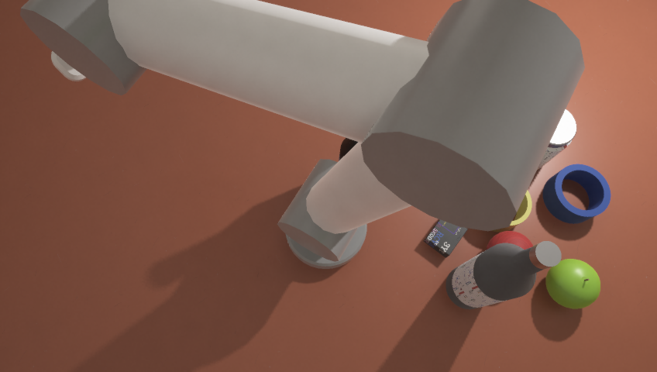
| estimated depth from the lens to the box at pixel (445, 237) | 0.826 metres |
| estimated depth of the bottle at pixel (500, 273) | 0.617 metres |
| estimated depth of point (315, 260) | 0.795 metres |
